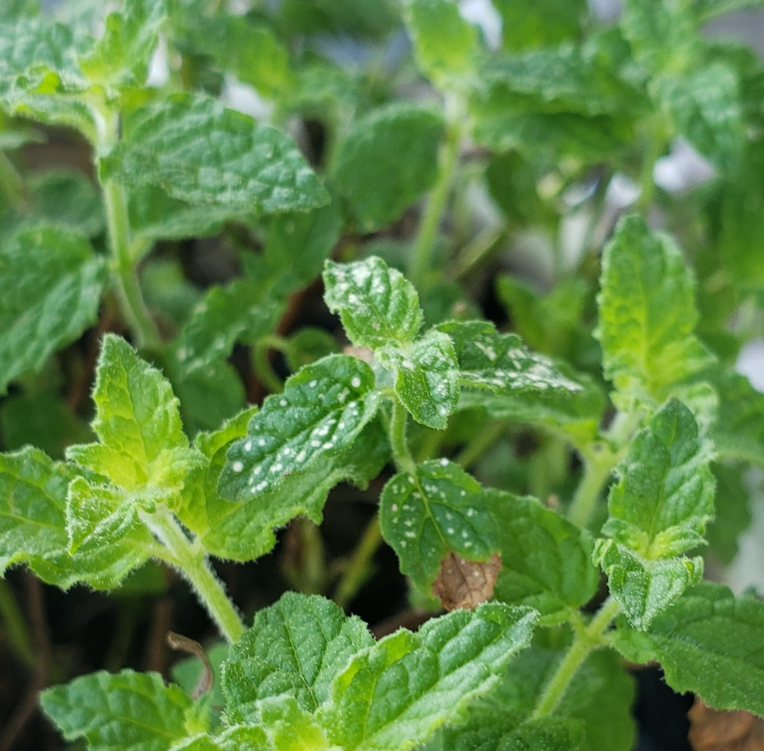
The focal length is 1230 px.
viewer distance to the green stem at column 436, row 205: 24 cm.
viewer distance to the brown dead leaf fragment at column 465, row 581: 16 cm.
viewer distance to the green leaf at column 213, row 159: 18 cm.
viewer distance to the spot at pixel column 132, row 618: 25 cm.
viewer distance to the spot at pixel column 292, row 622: 16 cm.
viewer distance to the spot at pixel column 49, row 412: 23 cm.
